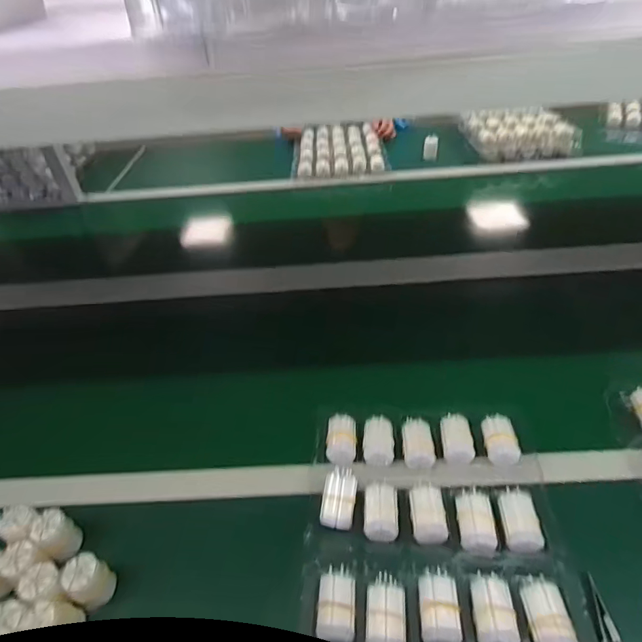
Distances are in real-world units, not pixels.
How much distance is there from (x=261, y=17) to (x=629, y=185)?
1.842 metres

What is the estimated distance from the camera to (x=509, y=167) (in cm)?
132.6

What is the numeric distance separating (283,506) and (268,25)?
0.560 metres

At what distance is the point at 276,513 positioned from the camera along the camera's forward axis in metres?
0.615

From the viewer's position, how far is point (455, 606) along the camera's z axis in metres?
0.451

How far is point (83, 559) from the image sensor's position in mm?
478

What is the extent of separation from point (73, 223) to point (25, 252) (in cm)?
16.9

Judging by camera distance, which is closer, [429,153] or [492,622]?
[492,622]

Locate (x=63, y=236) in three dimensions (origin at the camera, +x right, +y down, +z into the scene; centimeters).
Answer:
(-83.0, -27.4, 144.0)

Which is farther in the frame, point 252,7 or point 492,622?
point 492,622

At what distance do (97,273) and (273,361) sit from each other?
3.122ft

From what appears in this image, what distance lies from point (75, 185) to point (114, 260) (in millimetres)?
305

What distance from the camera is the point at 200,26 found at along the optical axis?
0.844ft

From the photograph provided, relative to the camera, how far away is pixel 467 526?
1.693 ft

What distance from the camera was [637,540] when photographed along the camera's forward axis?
1.698ft

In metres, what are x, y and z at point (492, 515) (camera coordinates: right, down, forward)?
(0.199, 0.225, 0.518)

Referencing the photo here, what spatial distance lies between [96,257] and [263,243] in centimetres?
84.6

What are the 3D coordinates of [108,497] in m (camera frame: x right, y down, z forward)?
(-0.285, 0.237, 0.598)

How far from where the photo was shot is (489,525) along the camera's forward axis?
51.1 centimetres

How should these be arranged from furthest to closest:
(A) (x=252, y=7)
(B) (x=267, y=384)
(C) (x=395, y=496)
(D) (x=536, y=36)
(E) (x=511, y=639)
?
1. (B) (x=267, y=384)
2. (C) (x=395, y=496)
3. (E) (x=511, y=639)
4. (D) (x=536, y=36)
5. (A) (x=252, y=7)

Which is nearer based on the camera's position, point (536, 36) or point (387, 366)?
point (536, 36)

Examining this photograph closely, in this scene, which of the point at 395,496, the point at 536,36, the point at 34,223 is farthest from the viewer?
the point at 34,223

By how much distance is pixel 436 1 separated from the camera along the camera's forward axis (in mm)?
257
